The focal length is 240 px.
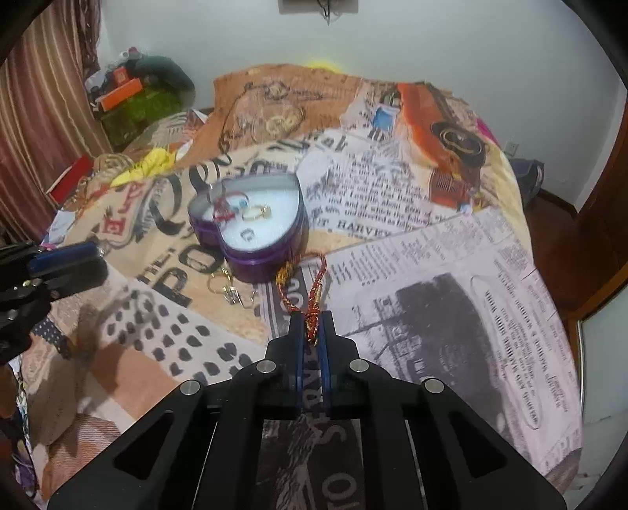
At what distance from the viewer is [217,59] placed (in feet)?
3.424

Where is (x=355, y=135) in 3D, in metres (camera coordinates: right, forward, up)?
(0.075, 0.334, 0.191)

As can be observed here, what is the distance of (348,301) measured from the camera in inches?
6.22

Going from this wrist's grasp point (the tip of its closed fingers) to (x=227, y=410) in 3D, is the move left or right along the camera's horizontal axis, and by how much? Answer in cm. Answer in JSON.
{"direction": "left", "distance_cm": 2.4}

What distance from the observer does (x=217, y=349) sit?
137 mm

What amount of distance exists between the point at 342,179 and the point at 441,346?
188 millimetres

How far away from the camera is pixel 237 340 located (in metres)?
0.143

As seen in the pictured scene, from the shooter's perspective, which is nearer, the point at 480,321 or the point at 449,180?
the point at 480,321

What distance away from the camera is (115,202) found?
0.272 meters

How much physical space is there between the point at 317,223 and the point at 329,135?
0.636ft

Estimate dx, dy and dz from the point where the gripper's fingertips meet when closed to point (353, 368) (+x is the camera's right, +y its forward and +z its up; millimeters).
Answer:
(16, -51, -2)

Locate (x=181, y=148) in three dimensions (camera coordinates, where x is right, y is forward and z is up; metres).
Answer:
(-0.373, 0.604, 0.330)

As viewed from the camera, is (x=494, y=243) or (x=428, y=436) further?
(x=494, y=243)

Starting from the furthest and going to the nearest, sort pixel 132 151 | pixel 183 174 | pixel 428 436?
1. pixel 132 151
2. pixel 183 174
3. pixel 428 436

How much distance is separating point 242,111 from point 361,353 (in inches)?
21.95

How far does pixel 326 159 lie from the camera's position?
258 millimetres

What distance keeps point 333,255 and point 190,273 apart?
4.52 inches

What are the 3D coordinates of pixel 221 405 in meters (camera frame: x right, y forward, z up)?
(-0.027, 0.064, -0.047)

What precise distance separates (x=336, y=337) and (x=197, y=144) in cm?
61.5

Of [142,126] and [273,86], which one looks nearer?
[273,86]

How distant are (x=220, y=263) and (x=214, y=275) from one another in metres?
0.014

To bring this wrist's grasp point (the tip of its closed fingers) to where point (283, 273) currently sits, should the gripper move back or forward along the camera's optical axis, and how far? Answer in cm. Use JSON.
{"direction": "forward", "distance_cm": 4.4}

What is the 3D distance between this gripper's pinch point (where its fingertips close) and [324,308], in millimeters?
28

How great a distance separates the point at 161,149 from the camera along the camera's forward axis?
1.760ft

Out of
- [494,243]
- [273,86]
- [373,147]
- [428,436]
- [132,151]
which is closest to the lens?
[428,436]

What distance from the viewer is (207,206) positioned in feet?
0.641

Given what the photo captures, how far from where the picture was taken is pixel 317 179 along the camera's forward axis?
9.83 inches
